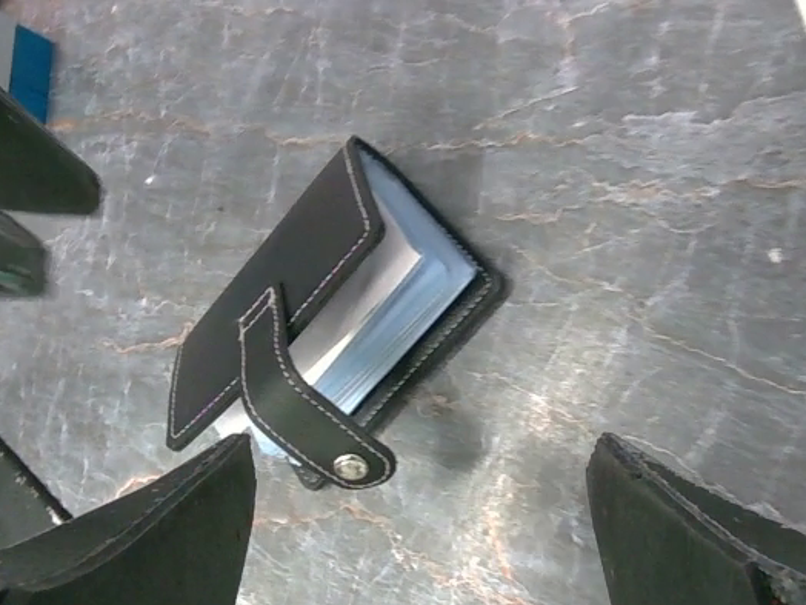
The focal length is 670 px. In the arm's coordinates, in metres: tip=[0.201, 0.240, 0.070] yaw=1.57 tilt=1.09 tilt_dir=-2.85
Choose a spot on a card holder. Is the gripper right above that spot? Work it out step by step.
Card holder: pixel (233, 368)
Going straight down, the gripper lands at: (525, 450)
Offset right in the image ~ -0.078 m
Offset up in the image ~ 0.025 m
Image right, in the arm's axes = (cos(yaw), sin(yaw)) = (cos(1.57), sin(1.57)) = (0.001, 1.000)
Image up, in the arm's axes = (-sin(yaw), cos(yaw)) = (-1.000, 0.001)
Move = offset right * image right + offset up * image up = -0.078 * (0.001, 1.000) + 0.025 * (-1.000, 0.001) = (-0.025, -0.078) m
Goal = tip + move = (0.201, 0.240) + (-0.025, -0.078) = (0.176, 0.162) m
Length of the move = sqrt((-0.025)**2 + (-0.078)**2) = 0.082 m
Lined up (within 0.02 m)? 0.082 >= 0.02, so no
